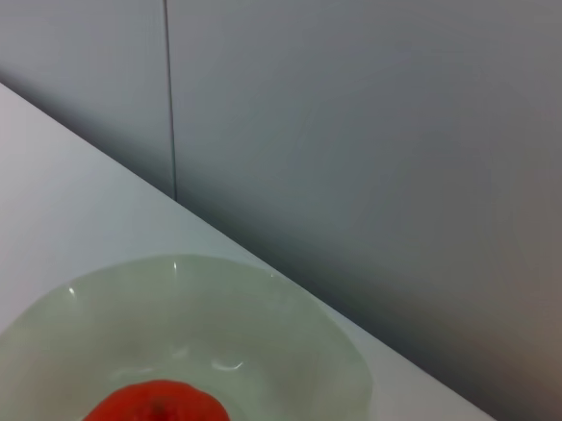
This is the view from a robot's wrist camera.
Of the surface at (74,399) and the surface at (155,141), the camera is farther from the surface at (155,141).
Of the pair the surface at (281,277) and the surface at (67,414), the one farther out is the surface at (281,277).
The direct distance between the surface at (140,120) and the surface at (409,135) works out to 273 millimeters.
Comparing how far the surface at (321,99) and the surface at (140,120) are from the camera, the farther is the surface at (140,120).
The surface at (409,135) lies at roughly 361 millimeters from the camera.
